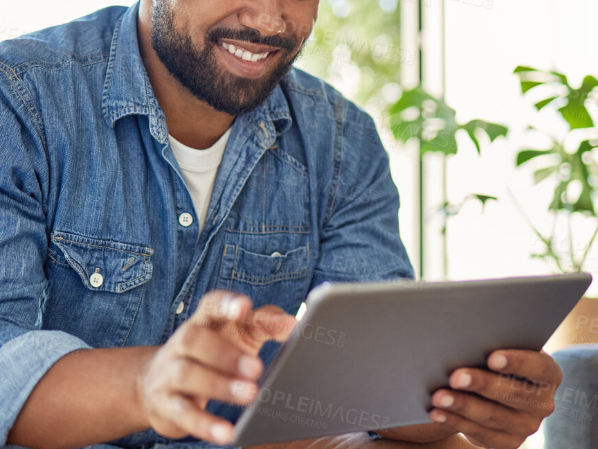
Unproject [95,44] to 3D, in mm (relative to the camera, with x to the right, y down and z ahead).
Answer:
(-278, -245, 1276)

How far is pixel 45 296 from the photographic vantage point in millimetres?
1136

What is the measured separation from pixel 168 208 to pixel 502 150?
2455mm

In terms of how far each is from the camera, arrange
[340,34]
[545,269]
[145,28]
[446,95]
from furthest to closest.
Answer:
[340,34], [446,95], [545,269], [145,28]

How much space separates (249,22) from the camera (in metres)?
1.25

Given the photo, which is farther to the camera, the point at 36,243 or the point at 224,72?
the point at 224,72

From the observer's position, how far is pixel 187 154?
130 cm

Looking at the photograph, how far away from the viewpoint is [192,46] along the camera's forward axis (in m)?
1.27

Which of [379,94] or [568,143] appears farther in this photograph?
[379,94]

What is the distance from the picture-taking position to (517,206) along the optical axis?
292cm

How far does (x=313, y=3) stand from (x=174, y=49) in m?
0.21

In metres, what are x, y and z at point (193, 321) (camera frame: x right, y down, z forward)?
(-0.09, 0.08, 0.76)

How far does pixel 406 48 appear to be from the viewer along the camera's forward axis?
367 centimetres

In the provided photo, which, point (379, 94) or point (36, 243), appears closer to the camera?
point (36, 243)

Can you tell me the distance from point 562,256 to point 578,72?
0.72m

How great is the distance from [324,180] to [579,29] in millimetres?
2314

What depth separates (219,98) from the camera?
4.21 feet

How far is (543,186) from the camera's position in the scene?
3.41m

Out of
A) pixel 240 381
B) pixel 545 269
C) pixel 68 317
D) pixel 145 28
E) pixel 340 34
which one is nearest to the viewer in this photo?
pixel 240 381

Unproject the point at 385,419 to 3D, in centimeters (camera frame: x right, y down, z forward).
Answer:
(9, 20, 96)

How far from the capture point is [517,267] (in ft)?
11.3

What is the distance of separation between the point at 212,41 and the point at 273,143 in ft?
0.56

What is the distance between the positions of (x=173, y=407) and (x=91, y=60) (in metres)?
0.64
